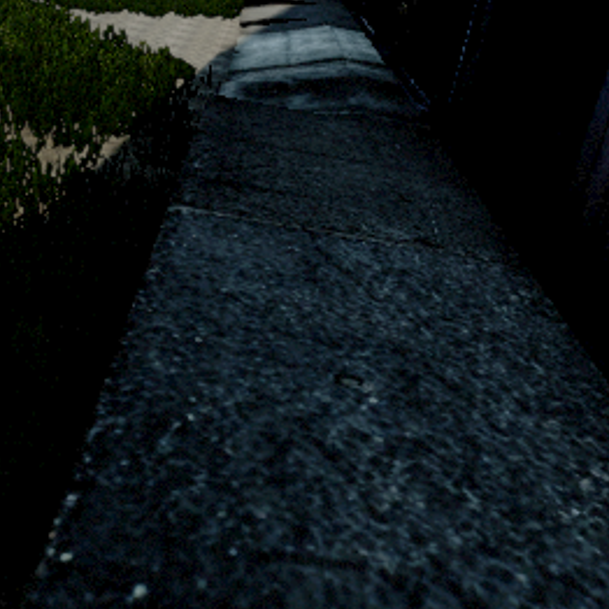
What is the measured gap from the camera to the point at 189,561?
3.00 meters

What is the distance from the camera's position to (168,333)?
4.37m

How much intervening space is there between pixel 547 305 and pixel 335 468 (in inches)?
110

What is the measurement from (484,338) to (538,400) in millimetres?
684

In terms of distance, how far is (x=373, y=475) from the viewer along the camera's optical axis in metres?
3.63

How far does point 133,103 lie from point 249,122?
2.56m

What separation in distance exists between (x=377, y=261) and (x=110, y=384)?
103 inches

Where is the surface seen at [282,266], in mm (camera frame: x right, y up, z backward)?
(-154, 301, -5422)

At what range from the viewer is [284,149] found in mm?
7929

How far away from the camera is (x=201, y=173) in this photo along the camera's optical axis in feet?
22.3

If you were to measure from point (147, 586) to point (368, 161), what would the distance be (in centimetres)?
604

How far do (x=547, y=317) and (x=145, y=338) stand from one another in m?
2.98

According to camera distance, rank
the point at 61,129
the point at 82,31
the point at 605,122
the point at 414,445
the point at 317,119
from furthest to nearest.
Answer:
the point at 82,31 → the point at 317,119 → the point at 61,129 → the point at 605,122 → the point at 414,445

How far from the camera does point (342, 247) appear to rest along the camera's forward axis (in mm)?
5925

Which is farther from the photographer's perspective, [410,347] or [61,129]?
[61,129]

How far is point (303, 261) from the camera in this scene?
556 cm

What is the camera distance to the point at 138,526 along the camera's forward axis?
3.10m

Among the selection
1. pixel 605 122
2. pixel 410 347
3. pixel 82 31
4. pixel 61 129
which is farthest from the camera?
pixel 82 31

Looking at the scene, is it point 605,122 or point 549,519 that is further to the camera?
point 605,122

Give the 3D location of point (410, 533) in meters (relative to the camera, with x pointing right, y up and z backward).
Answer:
(0.47, -0.98, -3.35)

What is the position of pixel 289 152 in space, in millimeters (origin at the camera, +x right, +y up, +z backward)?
(-154, 1664, -7885)

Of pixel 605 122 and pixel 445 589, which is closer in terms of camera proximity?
pixel 445 589

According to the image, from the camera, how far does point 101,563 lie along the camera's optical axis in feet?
9.58
